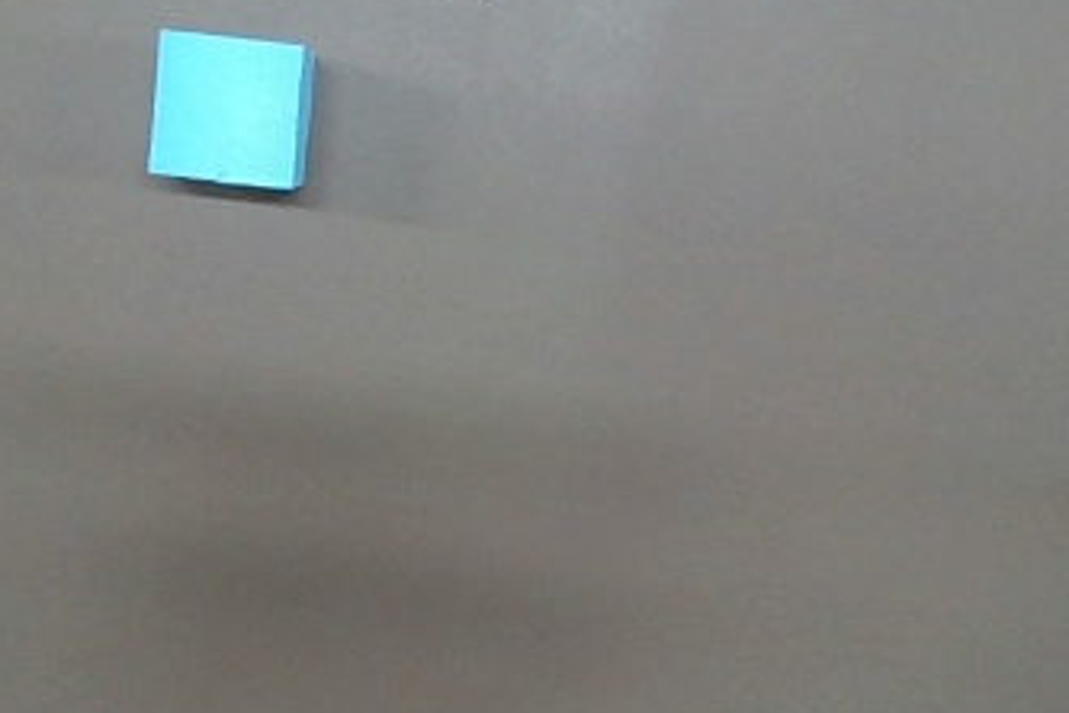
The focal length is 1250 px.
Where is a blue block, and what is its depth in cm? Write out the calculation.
Position in the image: (229, 114)
Edge pixels: (153, 103), (310, 121)
Size in the image = √((310 - 153)² + (121 - 103)²) = 158 px
Real size ≈ 6.9 cm
Distance from the camera = focal length · real size / size in the image = 1250 · 6.9 / 158 = 54.6 cm
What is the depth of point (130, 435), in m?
0.60
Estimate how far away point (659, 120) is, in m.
0.58
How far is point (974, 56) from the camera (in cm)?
57.8
